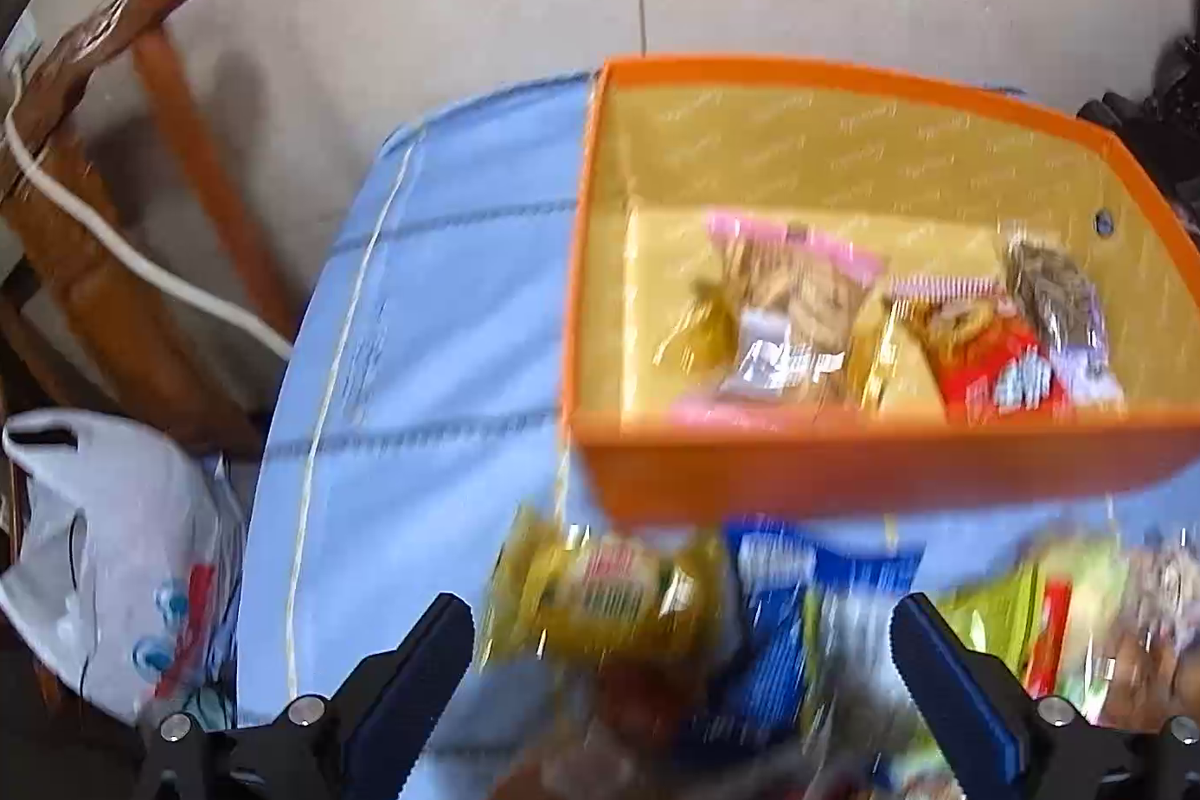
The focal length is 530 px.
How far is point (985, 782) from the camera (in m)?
0.062
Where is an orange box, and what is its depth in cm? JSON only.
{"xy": [925, 171], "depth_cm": 28.4}
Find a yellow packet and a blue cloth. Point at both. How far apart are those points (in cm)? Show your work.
Yellow packet: at (574, 593), depth ≈ 19.8 cm
Blue cloth: at (439, 425), depth ≈ 26.7 cm
Gap in the image plane ≈ 11.3 cm
Depth gap = 26.7 - 19.8 = 6.9 cm
Total distance = sqrt(gap in the image plane^2 + depth gap^2) = sqrt(11.3^2 + 6.9^2) = 13.2 cm
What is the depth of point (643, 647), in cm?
19.7
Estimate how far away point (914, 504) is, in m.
0.218
